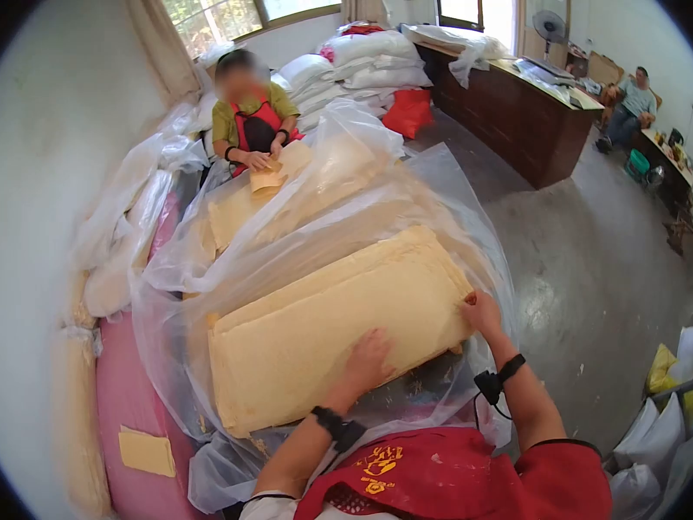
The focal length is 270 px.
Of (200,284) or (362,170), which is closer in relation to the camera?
(200,284)

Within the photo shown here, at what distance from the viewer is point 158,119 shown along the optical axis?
1527 mm

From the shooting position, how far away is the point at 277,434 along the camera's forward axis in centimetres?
54.9

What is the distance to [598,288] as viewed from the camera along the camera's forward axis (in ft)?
3.247

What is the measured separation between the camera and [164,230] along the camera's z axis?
941mm

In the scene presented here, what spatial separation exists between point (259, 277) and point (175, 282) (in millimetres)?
280

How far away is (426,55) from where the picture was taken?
166.3 centimetres

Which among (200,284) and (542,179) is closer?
(200,284)

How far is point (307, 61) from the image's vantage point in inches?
64.03

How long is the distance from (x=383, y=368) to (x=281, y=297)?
365mm

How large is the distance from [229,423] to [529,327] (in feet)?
4.197

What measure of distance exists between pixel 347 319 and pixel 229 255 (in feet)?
1.411

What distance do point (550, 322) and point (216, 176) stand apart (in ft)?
6.174

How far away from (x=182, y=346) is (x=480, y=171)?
2004mm

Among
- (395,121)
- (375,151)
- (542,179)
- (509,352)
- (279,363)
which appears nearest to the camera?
(509,352)

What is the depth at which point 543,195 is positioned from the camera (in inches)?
55.33

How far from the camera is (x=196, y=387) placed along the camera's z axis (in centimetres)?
63.3

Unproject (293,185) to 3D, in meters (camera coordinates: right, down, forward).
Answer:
(-0.184, -0.259, 0.883)

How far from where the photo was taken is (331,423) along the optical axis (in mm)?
416

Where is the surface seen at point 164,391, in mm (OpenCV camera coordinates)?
(-528, 377, 562)

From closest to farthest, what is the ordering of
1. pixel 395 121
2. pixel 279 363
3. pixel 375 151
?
1. pixel 279 363
2. pixel 375 151
3. pixel 395 121

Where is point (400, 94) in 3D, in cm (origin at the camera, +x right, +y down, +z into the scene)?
(48.1, -148.2, 201.0)

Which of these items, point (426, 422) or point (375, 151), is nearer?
point (426, 422)
